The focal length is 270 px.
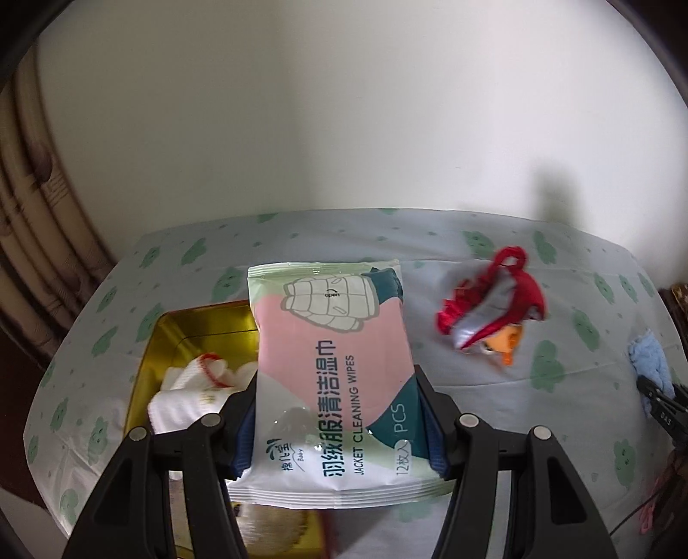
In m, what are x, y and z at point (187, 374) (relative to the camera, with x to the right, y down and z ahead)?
(-0.131, 0.067, 0.194)

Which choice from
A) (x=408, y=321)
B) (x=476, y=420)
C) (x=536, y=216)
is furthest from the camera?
(x=536, y=216)

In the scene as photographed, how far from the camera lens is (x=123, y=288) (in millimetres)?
375

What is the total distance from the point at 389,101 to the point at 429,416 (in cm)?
37.5

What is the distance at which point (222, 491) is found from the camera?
0.048 metres

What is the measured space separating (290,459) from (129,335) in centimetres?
36.3

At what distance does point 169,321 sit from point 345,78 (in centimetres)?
37.9

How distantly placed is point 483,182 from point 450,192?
5.9cm

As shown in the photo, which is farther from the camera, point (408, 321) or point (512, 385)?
point (408, 321)

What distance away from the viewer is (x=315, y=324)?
0.113 metres

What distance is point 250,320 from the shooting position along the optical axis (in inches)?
10.44

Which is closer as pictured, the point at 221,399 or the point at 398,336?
the point at 398,336

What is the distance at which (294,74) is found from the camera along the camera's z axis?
0.879 ft

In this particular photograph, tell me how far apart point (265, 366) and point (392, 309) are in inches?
2.44

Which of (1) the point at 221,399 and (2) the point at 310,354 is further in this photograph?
(1) the point at 221,399

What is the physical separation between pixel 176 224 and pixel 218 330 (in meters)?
0.369

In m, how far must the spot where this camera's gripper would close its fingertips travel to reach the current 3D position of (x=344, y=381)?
0.037

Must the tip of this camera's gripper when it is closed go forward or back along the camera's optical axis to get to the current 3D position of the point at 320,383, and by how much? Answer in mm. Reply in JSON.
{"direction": "back", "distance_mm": 38}

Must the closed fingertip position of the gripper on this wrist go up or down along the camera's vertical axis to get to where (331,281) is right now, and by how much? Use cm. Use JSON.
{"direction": "up", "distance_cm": 4.2}

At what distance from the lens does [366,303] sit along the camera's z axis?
0.405ft

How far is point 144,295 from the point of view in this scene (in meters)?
0.350

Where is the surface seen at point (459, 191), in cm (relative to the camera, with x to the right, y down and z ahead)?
(19.4, -16.8, 37.0)

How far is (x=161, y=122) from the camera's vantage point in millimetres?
317

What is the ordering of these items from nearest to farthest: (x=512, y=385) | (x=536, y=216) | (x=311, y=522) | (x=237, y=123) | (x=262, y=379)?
(x=262, y=379)
(x=311, y=522)
(x=512, y=385)
(x=237, y=123)
(x=536, y=216)

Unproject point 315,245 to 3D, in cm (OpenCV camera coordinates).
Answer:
(-3.4, -7.3, 37.4)

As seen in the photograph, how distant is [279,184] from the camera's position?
408 mm

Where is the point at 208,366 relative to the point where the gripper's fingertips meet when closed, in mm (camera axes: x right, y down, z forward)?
(-113, 26, 73)
